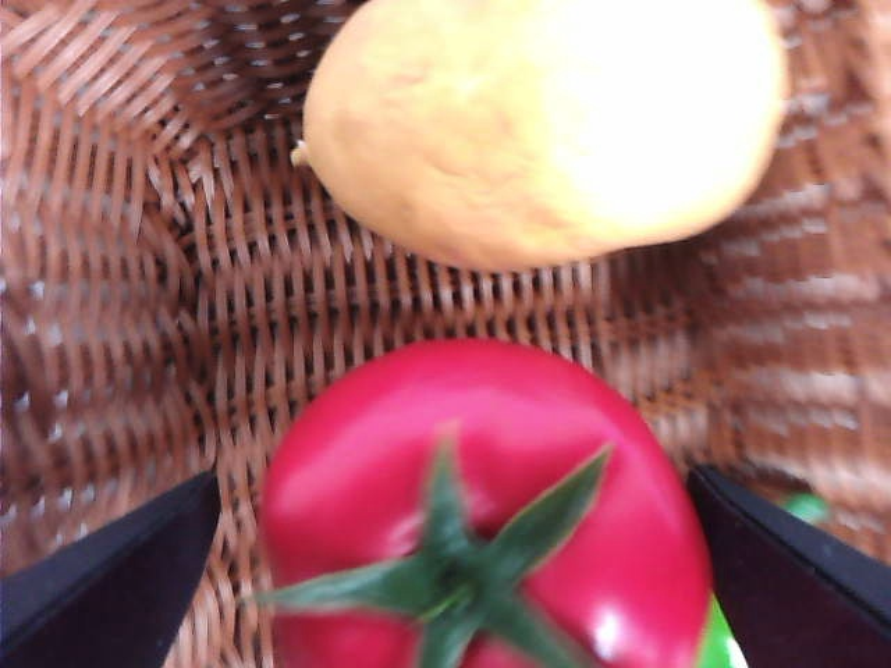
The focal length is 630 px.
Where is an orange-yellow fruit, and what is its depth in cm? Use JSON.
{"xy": [550, 117], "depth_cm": 10.5}
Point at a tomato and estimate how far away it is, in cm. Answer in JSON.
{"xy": [481, 517], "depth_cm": 9.8}
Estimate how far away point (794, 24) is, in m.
0.128
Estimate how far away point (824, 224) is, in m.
0.130
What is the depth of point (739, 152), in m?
0.119
